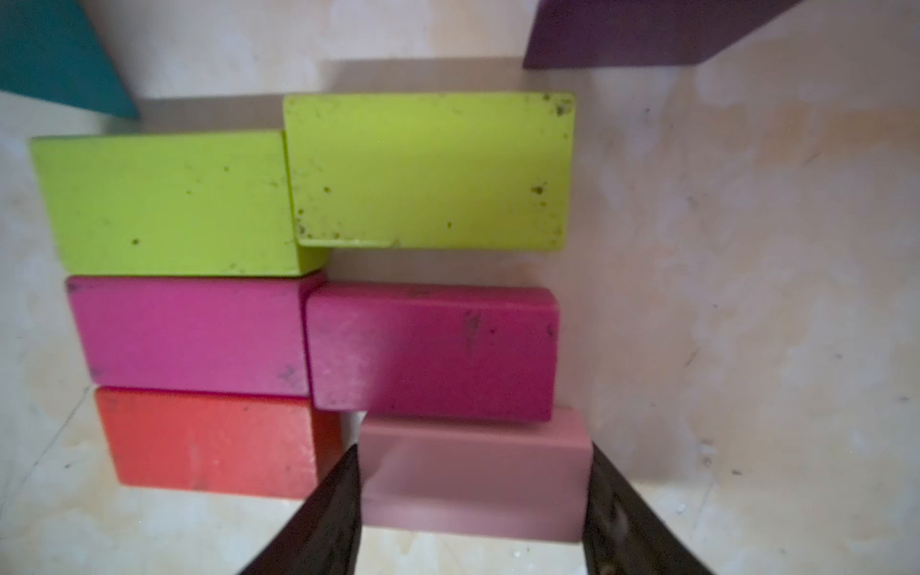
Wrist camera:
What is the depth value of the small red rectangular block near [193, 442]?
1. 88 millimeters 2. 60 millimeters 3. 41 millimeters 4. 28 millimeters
1. 88 millimeters
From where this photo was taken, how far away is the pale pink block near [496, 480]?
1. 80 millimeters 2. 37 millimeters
1. 80 millimeters
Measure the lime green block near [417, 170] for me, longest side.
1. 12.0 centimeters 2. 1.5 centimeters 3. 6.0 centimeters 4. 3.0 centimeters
3. 6.0 centimeters
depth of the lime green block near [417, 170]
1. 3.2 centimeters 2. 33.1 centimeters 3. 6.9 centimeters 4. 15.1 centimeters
3. 6.9 centimeters
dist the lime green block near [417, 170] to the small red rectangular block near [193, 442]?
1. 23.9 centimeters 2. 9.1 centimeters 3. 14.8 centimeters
2. 9.1 centimeters
